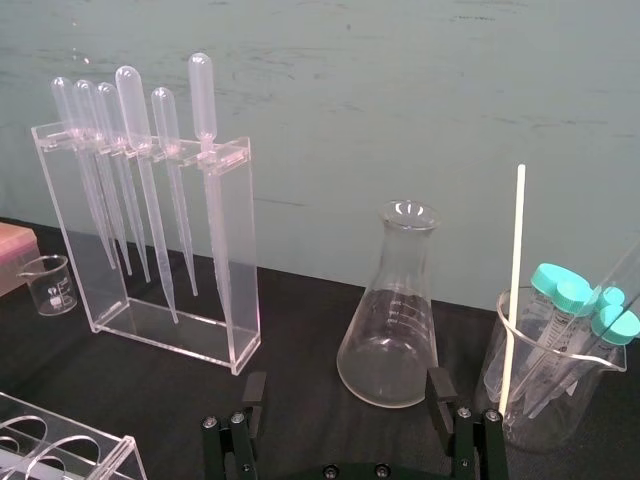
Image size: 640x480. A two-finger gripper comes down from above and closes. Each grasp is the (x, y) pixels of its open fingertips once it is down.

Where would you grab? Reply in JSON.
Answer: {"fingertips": [[16, 301], [87, 280]]}

